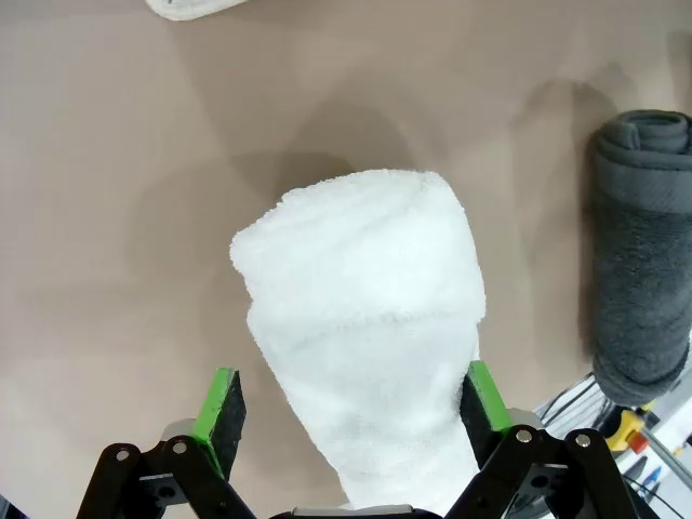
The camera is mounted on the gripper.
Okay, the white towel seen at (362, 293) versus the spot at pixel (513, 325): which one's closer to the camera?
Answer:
The white towel seen at (362, 293).
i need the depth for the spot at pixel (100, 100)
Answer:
~12.9 cm.
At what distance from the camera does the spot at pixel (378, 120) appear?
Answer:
~16.2 cm.
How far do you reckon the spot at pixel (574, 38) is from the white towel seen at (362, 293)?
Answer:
~18.9 cm.
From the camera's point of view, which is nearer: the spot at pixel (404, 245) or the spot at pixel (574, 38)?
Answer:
The spot at pixel (404, 245).
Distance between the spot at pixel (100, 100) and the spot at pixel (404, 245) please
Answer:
~13.4 cm.
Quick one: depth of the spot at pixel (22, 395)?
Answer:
~16.5 cm.
